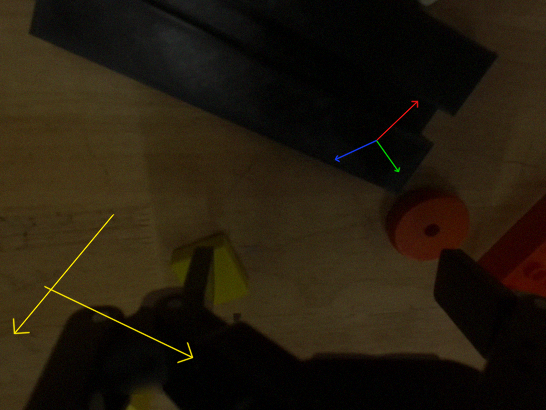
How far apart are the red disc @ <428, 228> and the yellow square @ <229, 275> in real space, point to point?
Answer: Approximately 9.8 centimetres.
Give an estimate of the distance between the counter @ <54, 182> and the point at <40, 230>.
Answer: Approximately 2.7 centimetres.
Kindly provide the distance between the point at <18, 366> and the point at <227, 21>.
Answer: Approximately 21.6 centimetres.
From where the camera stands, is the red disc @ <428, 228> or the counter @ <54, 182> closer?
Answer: The counter.
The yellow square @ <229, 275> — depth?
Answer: Approximately 19.8 centimetres.
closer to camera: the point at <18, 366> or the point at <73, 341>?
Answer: The point at <73, 341>.
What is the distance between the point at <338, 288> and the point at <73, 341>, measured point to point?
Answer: Approximately 15.3 centimetres.
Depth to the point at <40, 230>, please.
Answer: Approximately 18.4 centimetres.
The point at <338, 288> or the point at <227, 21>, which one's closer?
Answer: The point at <227, 21>.
